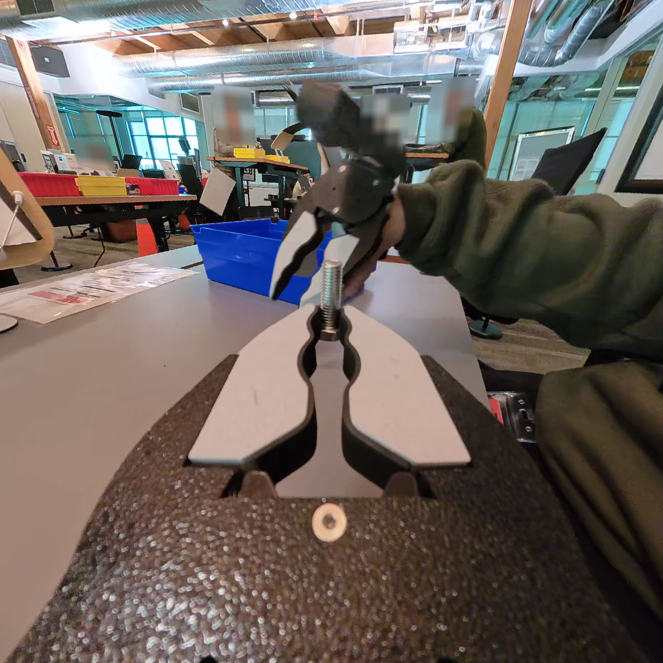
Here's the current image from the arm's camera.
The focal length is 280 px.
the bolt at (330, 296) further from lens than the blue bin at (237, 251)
no
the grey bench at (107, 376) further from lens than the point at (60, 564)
yes
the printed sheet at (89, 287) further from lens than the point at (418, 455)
yes
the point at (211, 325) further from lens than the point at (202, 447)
yes
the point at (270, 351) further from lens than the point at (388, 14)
no
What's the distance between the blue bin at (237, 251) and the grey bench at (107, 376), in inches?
roughly 10.9 inches
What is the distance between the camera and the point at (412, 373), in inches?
roughly 3.4 inches
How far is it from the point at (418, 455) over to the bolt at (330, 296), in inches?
roughly 3.1 inches
